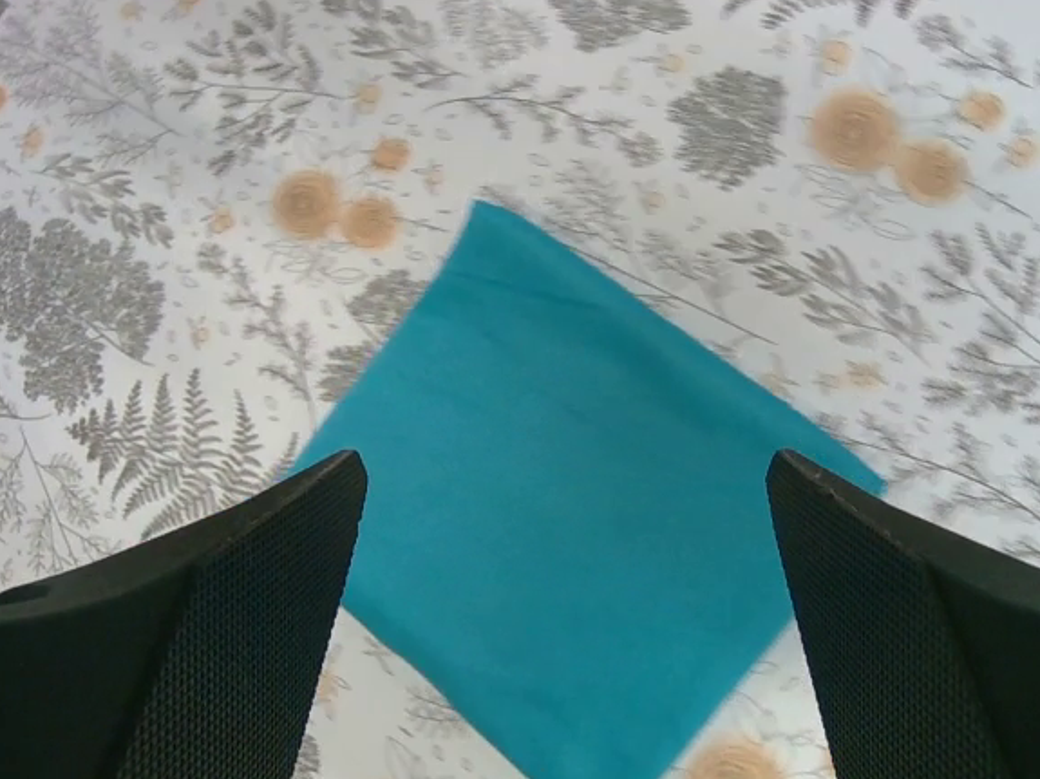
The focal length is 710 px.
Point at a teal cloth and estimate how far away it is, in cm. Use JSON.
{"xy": [567, 557], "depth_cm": 33.1}
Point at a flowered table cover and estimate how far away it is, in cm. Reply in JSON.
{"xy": [849, 149], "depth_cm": 34.0}
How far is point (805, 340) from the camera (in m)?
0.336
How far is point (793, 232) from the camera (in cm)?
34.2
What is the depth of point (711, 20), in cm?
35.9
